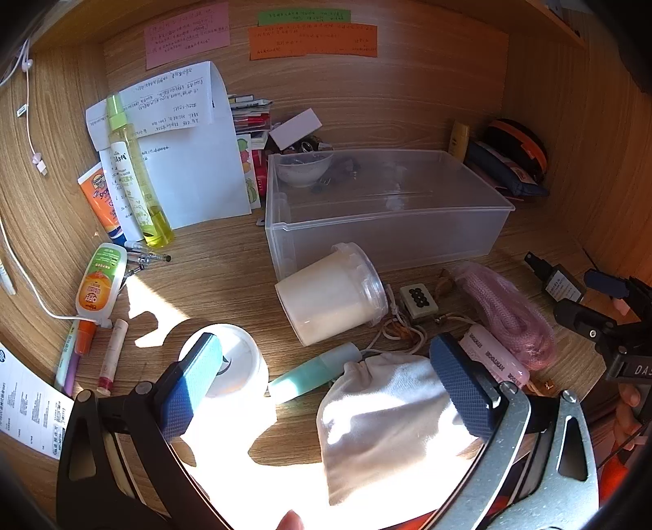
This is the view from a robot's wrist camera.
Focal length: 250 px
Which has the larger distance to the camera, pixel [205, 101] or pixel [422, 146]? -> pixel [422, 146]
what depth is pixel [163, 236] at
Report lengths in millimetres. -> 284 mm
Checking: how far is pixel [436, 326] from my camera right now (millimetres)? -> 201 mm
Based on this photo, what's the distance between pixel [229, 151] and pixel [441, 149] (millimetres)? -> 421 mm
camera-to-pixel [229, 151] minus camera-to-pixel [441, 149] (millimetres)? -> -186 mm
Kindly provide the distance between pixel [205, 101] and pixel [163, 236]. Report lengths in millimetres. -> 188 mm
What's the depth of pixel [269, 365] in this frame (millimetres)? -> 182 mm
